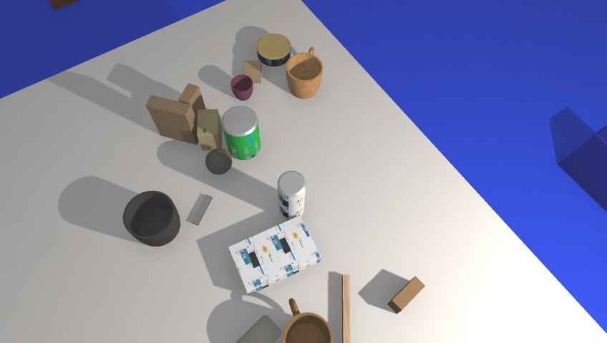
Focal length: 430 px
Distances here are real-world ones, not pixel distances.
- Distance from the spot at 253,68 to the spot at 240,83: 55 mm
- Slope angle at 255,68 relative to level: 0 deg
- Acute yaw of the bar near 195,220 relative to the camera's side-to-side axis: 69 deg
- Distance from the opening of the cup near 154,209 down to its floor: 68 mm
